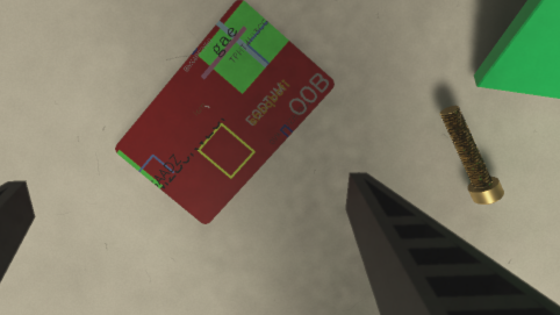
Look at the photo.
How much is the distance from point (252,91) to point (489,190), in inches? 4 inches.
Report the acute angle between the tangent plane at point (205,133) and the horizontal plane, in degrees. 0°.
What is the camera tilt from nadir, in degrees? 16°.
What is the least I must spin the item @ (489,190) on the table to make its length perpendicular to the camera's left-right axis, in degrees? 22°.
